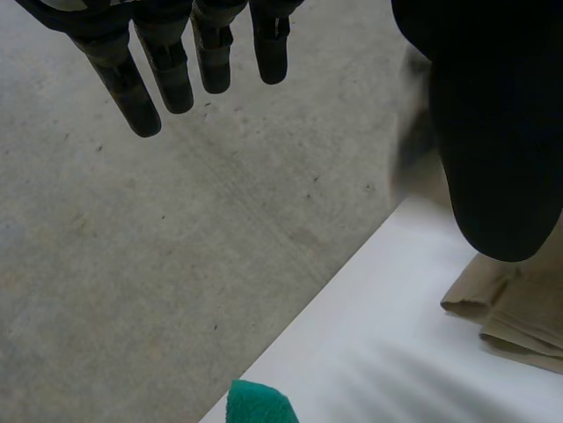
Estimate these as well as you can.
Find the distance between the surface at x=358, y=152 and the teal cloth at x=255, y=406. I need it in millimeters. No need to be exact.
584
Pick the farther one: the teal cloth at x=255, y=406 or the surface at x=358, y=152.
surface at x=358, y=152
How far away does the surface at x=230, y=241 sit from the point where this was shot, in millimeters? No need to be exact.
670
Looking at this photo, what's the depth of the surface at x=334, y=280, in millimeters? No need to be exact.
674
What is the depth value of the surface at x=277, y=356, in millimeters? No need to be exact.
585
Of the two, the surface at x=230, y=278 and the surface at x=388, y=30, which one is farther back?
surface at x=388, y=30
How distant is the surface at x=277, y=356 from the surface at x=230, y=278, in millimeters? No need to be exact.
168
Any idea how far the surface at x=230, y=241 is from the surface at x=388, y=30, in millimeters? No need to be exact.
597
